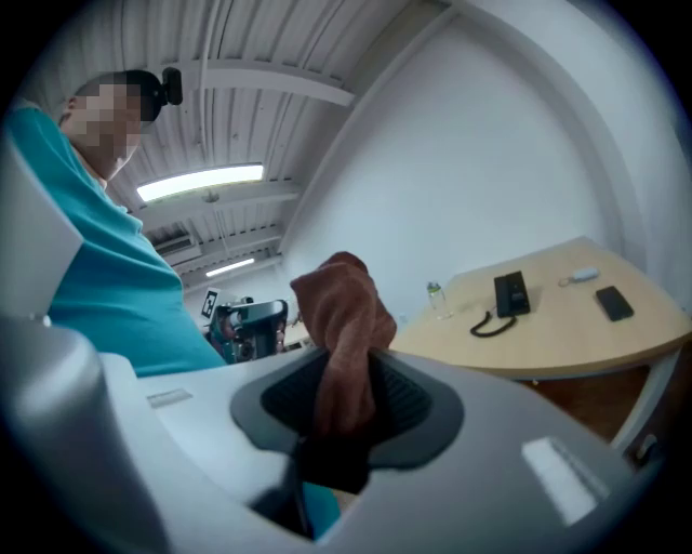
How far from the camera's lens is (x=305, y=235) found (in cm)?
312.1

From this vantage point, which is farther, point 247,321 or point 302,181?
point 302,181

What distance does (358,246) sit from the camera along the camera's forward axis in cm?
203.2

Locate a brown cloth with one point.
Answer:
(341,326)

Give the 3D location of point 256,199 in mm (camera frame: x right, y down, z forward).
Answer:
(-1314, -1067, 2131)

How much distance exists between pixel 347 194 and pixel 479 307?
5.832 ft

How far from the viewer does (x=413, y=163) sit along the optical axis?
1.143 m

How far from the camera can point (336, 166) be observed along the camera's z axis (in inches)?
72.12

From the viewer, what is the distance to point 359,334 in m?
0.097

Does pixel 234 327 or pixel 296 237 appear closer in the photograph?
pixel 234 327

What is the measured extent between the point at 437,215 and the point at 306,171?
197.0 centimetres

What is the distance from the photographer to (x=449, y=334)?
52.0 cm

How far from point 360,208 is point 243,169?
1259mm

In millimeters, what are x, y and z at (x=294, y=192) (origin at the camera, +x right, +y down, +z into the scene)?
(-834, -1303, 2455)

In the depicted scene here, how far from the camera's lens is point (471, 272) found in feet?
3.397

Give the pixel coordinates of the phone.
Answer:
(510,293)

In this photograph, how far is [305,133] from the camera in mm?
1676

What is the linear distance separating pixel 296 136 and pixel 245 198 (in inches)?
42.80

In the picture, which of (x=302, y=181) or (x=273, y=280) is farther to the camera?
(x=273, y=280)
